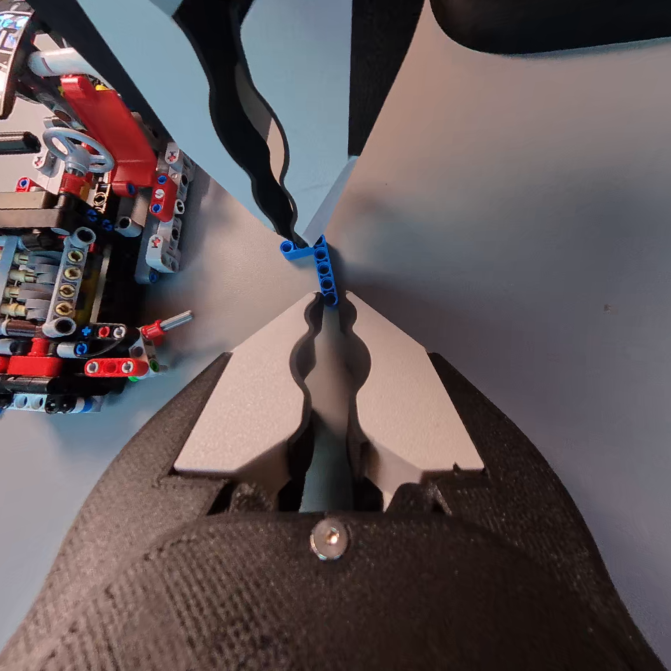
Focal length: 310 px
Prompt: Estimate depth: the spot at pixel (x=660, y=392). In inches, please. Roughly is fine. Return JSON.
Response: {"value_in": 5}

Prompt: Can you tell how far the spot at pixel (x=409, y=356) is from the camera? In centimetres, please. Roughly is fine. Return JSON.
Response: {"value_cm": 10}

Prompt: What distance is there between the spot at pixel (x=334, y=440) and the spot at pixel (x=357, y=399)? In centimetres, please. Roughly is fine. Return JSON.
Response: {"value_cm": 7}

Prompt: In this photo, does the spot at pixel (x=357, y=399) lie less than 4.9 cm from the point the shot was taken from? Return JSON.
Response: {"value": false}

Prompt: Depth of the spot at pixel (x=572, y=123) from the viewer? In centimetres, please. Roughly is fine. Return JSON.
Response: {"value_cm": 16}

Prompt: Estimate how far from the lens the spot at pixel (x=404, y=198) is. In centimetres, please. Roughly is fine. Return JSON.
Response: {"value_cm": 16}

